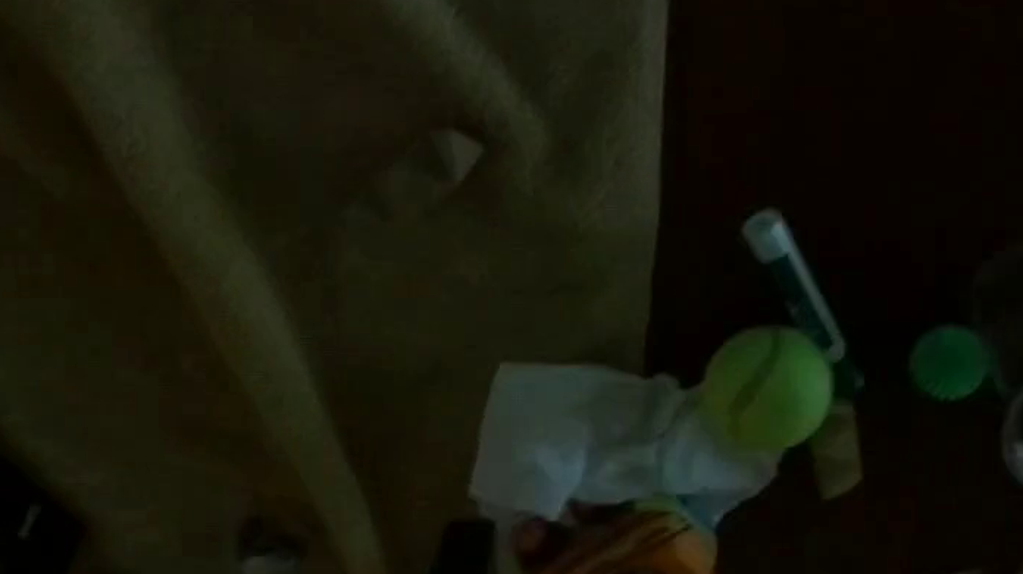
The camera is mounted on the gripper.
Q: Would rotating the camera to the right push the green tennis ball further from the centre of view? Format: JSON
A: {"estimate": "no"}
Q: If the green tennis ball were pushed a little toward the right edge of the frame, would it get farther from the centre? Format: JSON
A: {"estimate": "yes"}
